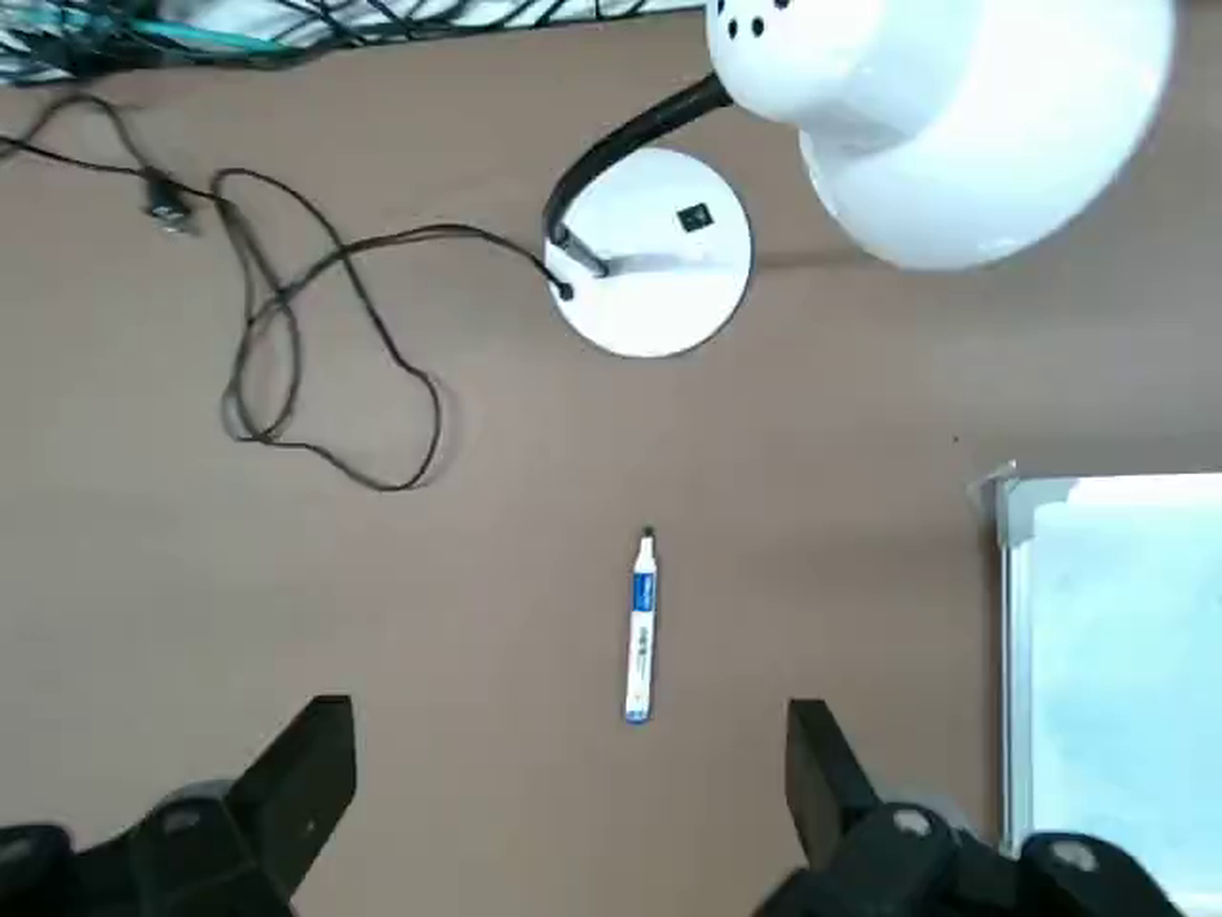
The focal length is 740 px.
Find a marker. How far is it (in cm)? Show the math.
Location: (642, 616)
Edges: (637, 723), (647, 528)
Apparent size = sqrt((647 - 637)^2 + (723 - 528)^2) = 195 px
Actual size ≈ 13.6 cm
Depth = focal length * actual size / apparent size = 740 * 13.6 / 195 = 51.6 cm
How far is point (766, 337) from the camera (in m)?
0.503
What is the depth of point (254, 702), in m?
0.552
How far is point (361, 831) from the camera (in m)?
0.547
